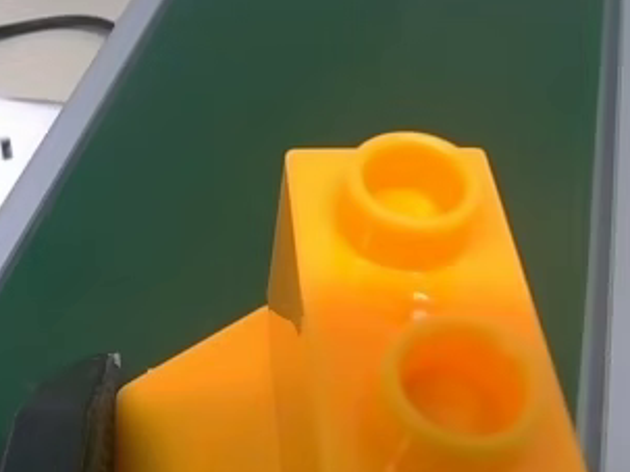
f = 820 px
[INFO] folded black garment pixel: No folded black garment in this image.
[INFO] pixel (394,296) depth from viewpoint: 68 mm.
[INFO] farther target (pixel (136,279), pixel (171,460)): Pixel (136,279).
